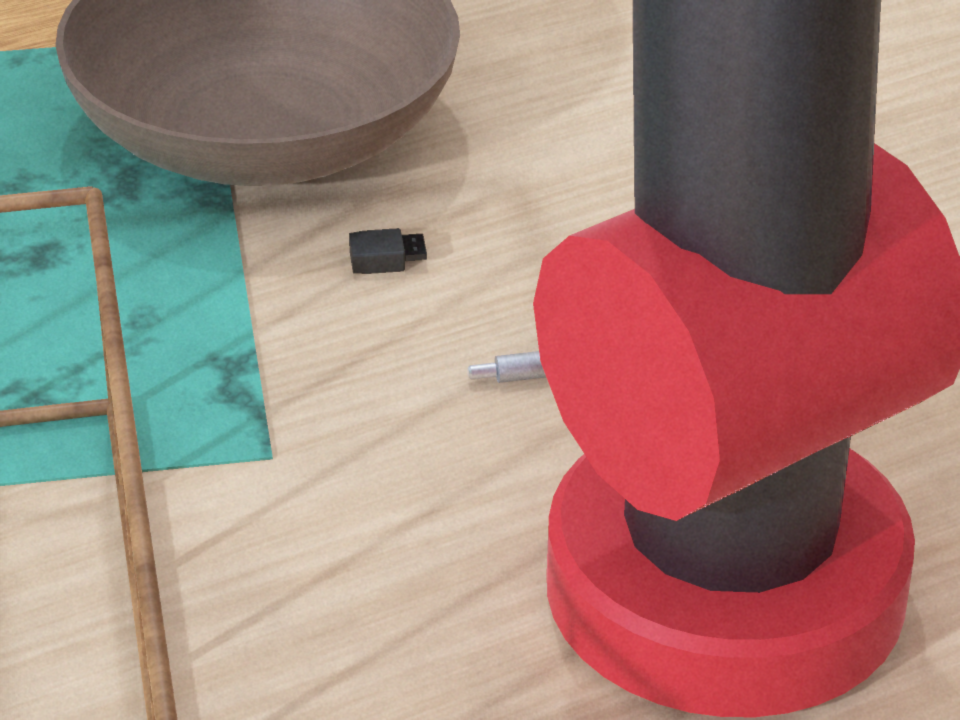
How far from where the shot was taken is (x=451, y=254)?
105.7cm

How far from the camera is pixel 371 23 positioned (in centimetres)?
115.2

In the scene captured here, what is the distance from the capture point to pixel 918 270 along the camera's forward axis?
0.806 metres

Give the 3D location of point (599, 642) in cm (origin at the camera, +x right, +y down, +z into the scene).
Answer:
(3.9, 9.2, 86.1)

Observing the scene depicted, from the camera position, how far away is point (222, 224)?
1.069 metres

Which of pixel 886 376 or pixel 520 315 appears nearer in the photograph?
pixel 886 376

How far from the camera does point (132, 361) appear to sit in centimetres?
99.9

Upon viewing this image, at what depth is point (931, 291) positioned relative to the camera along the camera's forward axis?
807 millimetres

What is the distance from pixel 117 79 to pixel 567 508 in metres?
0.344

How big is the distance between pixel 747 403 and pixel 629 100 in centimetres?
39.0

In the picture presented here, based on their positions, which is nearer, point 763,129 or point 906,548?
point 763,129

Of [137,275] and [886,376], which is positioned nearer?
[886,376]

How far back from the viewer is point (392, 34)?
1.144 metres

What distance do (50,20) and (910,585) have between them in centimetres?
205.9

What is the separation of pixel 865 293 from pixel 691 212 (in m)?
0.063

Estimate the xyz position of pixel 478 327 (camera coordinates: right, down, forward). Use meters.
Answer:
(-0.001, -0.013, 1.020)

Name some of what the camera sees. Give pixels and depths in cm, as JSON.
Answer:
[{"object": "bowl", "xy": [257, 80], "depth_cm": 114.6}]

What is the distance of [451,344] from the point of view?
1011 mm
